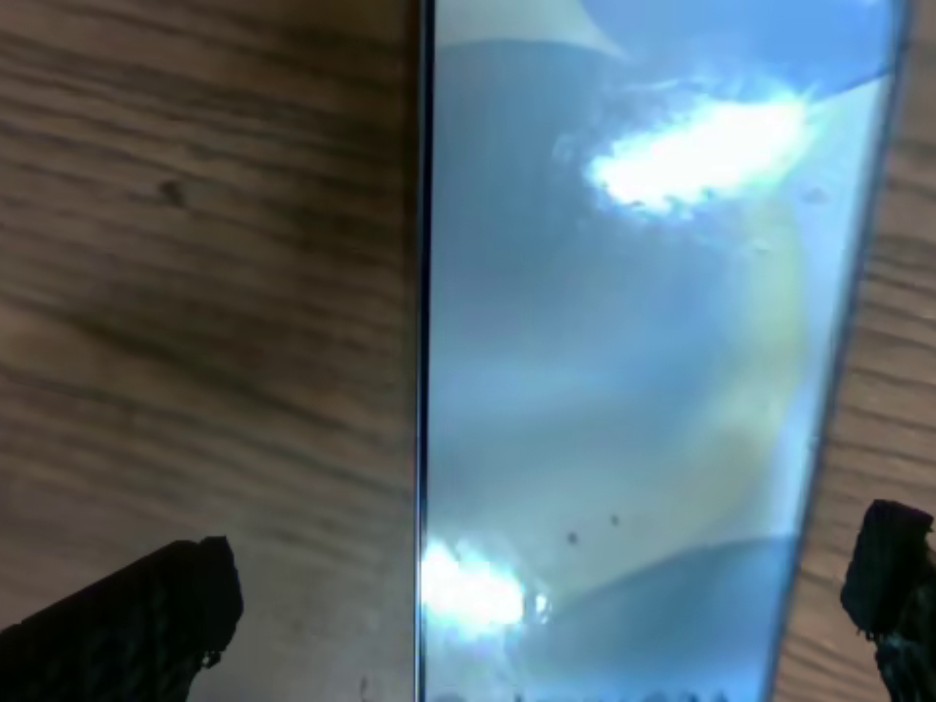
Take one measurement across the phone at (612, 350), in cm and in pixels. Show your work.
True span ≈ 8.0 cm
Edges: (421, 348), (838, 353)
Apparent span = √((838 - 421)² + (353 - 348)²) = 417 px
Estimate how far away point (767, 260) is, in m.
0.115
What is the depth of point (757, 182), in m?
0.111
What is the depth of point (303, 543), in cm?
12.6
